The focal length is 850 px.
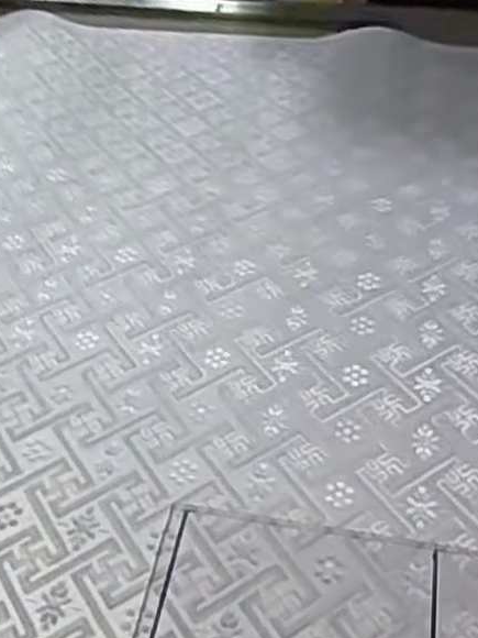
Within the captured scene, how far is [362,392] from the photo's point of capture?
0.512m

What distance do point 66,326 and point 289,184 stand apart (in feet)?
0.755

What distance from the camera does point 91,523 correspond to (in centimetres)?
43.1

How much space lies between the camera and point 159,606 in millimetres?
394

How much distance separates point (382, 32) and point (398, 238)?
327mm

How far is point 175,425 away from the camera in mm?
486

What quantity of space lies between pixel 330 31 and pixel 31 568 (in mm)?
671

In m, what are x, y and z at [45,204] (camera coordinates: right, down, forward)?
(-0.148, -0.087, 0.650)

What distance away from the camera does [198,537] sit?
1.401ft

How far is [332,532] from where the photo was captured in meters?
0.433

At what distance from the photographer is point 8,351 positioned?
1.735ft

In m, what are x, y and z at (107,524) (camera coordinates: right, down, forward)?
(-0.068, 0.106, 0.430)

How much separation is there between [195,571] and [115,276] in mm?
239

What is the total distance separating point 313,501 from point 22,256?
0.281m

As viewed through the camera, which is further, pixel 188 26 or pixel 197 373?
pixel 188 26

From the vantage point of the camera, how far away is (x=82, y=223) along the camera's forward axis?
633 millimetres

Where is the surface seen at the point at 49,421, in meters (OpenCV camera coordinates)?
(-0.110, 0.060, 0.485)

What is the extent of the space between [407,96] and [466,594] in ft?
1.629

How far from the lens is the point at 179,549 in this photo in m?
0.419
